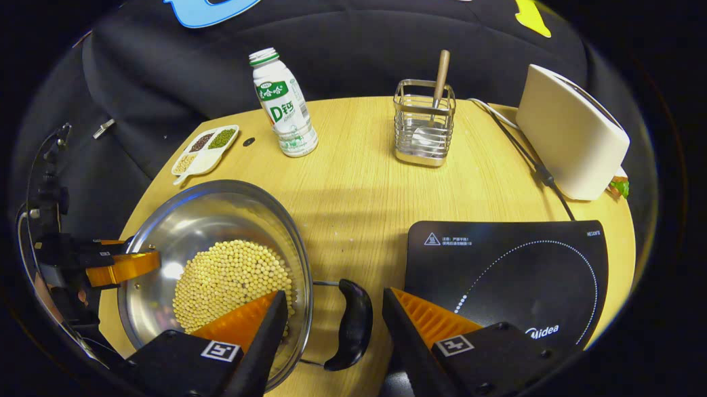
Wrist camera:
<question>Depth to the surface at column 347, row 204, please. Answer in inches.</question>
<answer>11.2</answer>
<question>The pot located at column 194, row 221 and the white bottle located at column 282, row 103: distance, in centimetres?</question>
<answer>22.3</answer>
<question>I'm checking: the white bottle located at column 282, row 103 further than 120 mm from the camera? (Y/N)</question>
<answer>Y</answer>
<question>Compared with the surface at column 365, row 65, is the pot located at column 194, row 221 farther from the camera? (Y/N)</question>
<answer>N</answer>
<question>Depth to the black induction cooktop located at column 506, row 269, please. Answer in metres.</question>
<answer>0.150</answer>
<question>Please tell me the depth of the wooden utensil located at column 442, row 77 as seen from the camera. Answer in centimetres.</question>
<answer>25.8</answer>
